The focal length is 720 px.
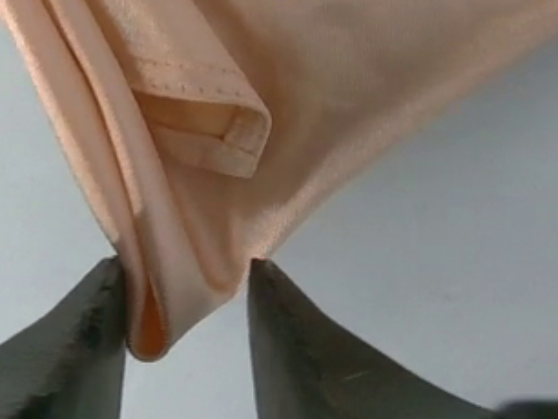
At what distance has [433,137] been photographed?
163 millimetres

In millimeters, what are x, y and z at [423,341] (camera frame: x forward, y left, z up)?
(184, -35, -33)

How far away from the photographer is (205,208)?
0.507ft

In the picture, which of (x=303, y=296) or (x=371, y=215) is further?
(x=371, y=215)

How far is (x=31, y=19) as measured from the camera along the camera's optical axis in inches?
5.17

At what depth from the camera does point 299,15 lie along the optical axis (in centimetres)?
15.1

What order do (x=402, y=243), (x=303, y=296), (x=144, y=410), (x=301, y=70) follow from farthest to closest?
1. (x=144, y=410)
2. (x=402, y=243)
3. (x=301, y=70)
4. (x=303, y=296)

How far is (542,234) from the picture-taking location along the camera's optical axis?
167 millimetres

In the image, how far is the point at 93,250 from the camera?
0.628 feet

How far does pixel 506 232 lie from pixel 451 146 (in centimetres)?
2.4

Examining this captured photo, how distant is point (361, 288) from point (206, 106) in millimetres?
63

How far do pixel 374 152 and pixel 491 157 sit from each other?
1.02 inches

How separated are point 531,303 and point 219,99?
0.089 meters

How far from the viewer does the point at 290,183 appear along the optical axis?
0.158 metres

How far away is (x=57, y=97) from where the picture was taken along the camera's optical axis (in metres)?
0.134

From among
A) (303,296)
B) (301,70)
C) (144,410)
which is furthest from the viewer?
(144,410)

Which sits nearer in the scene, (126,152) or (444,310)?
(126,152)

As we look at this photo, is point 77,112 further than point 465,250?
No

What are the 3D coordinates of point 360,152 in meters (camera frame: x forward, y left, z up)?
(0.157, -0.017, 0.012)

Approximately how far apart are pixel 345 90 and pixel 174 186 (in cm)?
4.2

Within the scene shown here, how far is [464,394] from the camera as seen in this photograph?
0.616ft

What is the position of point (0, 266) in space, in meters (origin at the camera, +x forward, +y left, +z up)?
(0.200, 0.081, -0.017)
